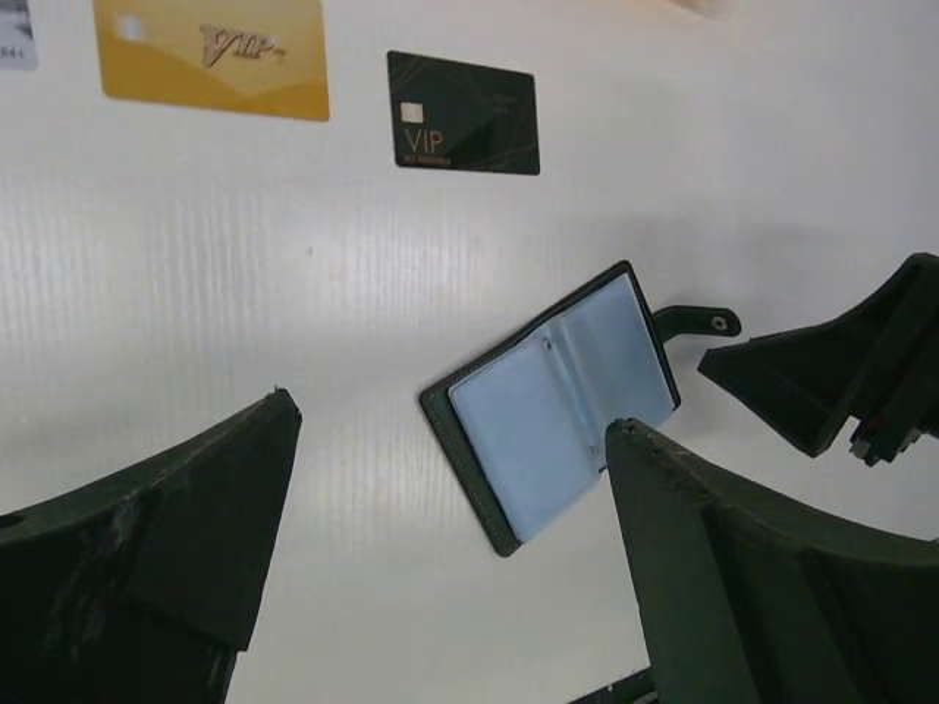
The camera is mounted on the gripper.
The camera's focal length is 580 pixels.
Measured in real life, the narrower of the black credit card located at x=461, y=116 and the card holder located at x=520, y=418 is the black credit card.
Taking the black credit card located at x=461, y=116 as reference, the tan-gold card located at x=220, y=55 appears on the left side in the photo.
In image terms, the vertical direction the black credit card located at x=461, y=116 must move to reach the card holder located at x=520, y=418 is down.
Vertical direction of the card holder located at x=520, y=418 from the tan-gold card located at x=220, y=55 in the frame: down
